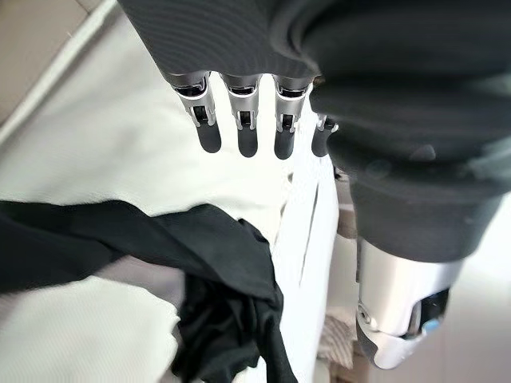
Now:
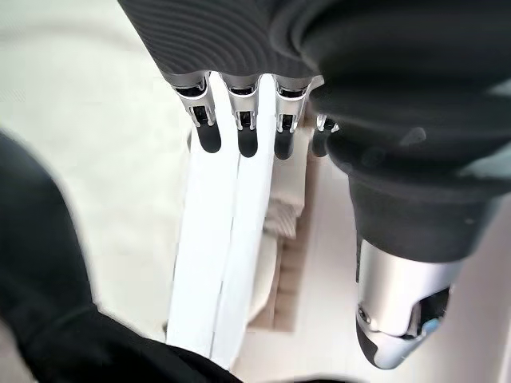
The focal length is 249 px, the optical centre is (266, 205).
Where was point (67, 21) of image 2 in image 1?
[206, 184]
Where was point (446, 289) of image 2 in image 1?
on the gripper
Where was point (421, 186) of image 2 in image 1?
on the gripper
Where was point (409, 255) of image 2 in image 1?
on the gripper
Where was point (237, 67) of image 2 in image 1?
on the gripper
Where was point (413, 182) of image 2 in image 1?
on the gripper
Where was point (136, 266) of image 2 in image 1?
out of view
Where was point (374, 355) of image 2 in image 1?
on the gripper
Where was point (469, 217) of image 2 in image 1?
on the gripper
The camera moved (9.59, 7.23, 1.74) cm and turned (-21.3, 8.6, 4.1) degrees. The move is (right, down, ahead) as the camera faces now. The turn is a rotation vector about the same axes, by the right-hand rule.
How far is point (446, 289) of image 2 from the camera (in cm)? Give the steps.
Match in image 1: it moves with the camera, so can't triangulate
Depth by eye ≈ 6.6 cm
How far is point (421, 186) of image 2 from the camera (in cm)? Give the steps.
Match in image 1: it moves with the camera, so can't triangulate
Depth by eye ≈ 4.9 cm
